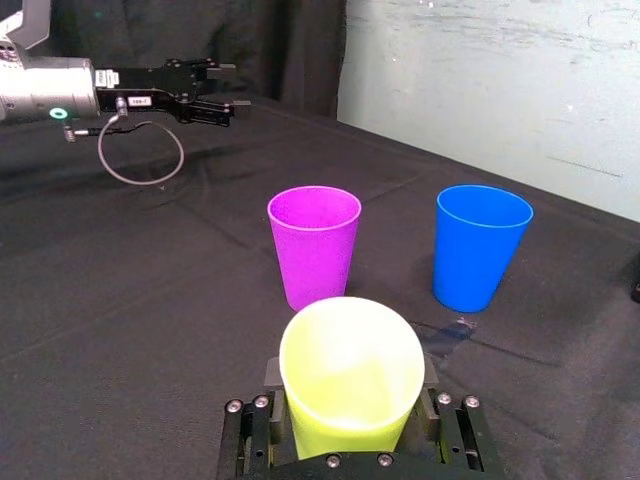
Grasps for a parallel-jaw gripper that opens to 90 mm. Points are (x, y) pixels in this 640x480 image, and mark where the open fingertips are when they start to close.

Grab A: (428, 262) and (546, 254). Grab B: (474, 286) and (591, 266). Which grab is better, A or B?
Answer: A

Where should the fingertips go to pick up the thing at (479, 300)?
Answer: [[417, 227], [537, 253]]

